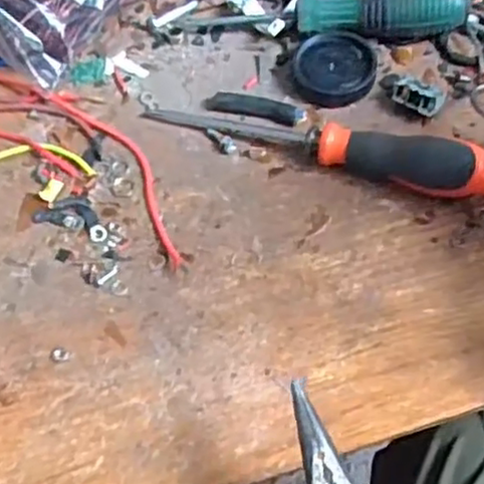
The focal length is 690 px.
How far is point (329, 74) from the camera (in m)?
0.434
